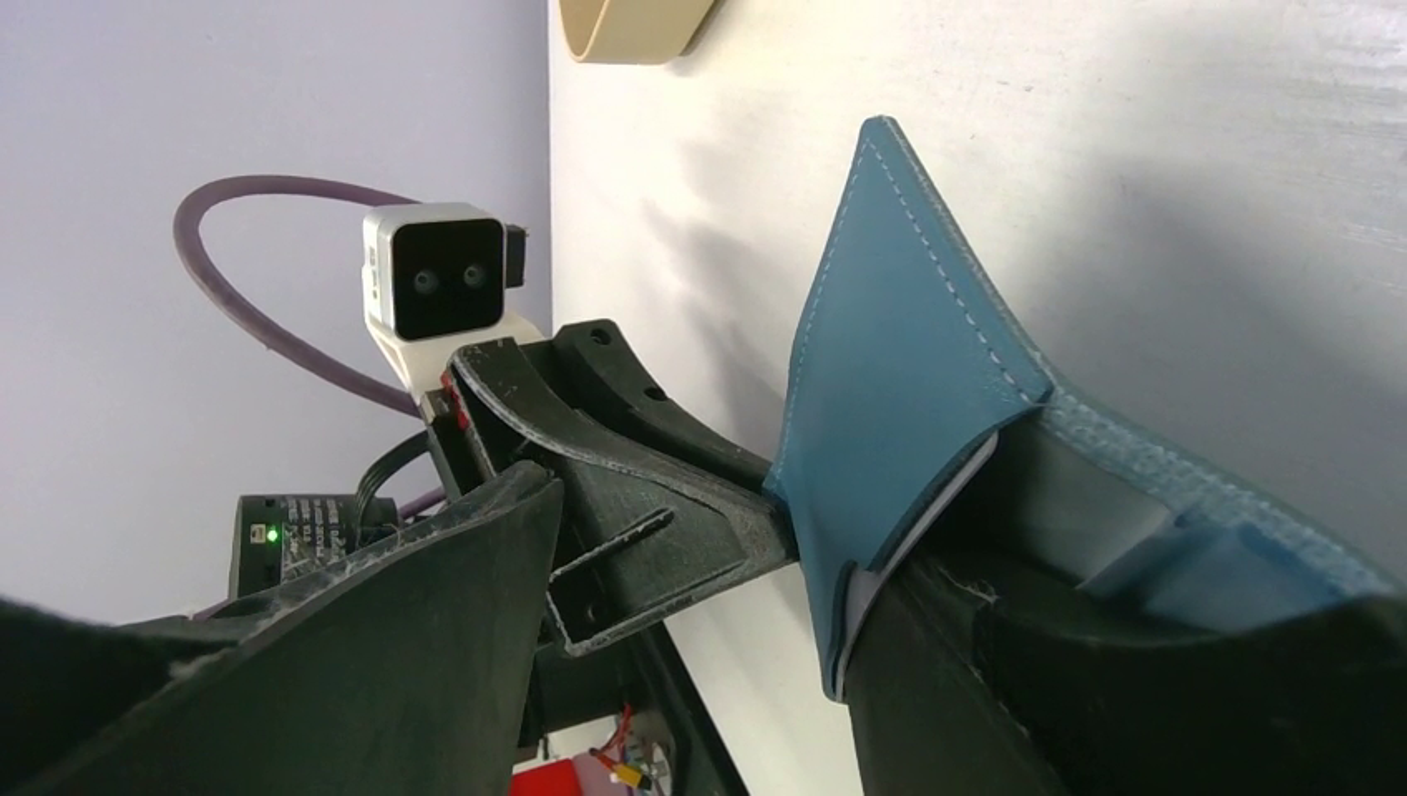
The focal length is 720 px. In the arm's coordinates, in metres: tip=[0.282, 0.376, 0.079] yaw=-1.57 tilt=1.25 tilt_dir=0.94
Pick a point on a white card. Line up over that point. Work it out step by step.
White card: at (938, 508)
Going straight down, the gripper lands at: (953, 441)
Gap right in the picture ~ 0.065 m (as if seen from straight overhead; perspective puts the point's pixel left of the landing spot)
Gap up in the picture ~ 0.021 m (as if seen from straight overhead; perspective puts the point's pixel below the landing spot)
Picture right, in the arm's axes = (cos(yaw), sin(yaw)) = (cos(-1.57), sin(-1.57)) = (0.001, -1.000)
Picture up, in the arm's axes = (-sin(yaw), cos(yaw)) = (1.000, 0.001)
Move = gap right * picture right + gap up * picture up = 0.065 * (0.001, -1.000) + 0.021 * (1.000, 0.001) = (0.021, -0.065) m
New position = tip + move = (0.282, 0.376) + (0.021, -0.065) = (0.303, 0.311) m
Distance to move = sqrt(0.021**2 + (-0.065)**2) = 0.068 m
Lined up before the move (within 0.02 m)? 0.068 >= 0.02, so no
